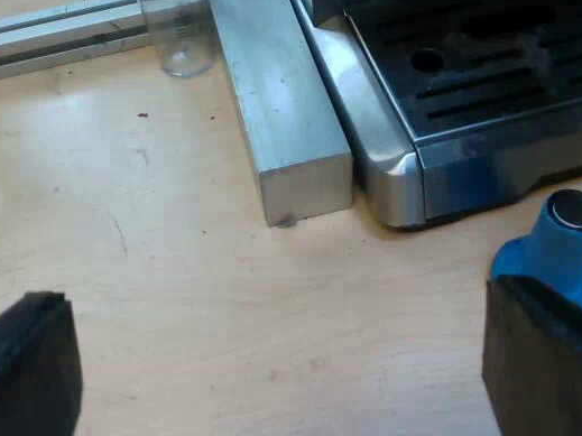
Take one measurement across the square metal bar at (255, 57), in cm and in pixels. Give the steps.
Actual span ~ 5.0 cm
Opposite edges: (227, 65), (306, 44)
Apparent span = sqrt((306 - 227)**2 + (65 - 44)**2) = 82 px
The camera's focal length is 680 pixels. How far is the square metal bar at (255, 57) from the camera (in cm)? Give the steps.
Distance from the camera = focal length * actual span / apparent span = 680 * 5.0 / 82 = 41.5 cm
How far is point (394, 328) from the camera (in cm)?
34.7
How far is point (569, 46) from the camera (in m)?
0.38
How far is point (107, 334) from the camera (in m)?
0.36
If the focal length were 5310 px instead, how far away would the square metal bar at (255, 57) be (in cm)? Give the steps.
Distance from the camera = focal length * actual span / apparent span = 5310 * 5.0 / 82 = 323.8 cm
